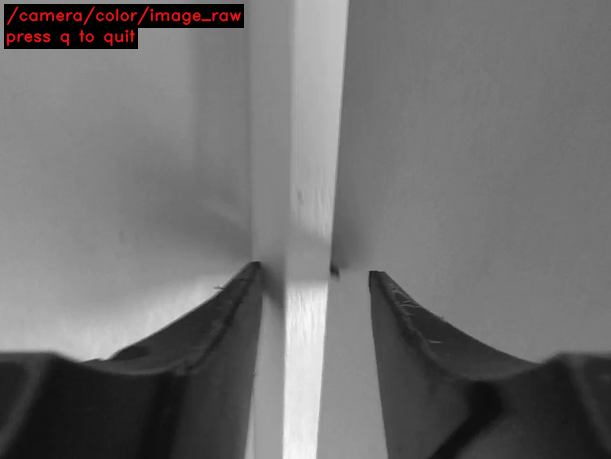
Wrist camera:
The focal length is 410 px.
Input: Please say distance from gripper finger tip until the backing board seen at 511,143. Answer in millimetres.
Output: 107 millimeters.
